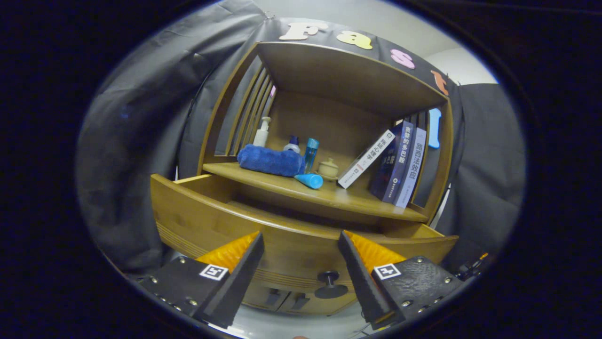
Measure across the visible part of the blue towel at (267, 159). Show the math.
Physical span ≈ 16.7 cm
Edge pixels: (237, 155), (303, 165)
Apparent span = √((303 - 237)² + (165 - 155)²) = 67 px
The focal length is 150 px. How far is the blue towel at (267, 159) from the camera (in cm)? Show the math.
Distance = focal length × physical span / apparent span = 150 × 16.7 / 67 = 37.4 cm
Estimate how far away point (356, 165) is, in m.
0.434
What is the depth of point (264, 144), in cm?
51.5
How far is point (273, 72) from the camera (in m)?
0.404
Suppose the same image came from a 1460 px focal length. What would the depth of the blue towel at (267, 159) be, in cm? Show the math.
Distance = focal length × physical span / apparent span = 1460 × 16.7 / 67 = 363.9 cm
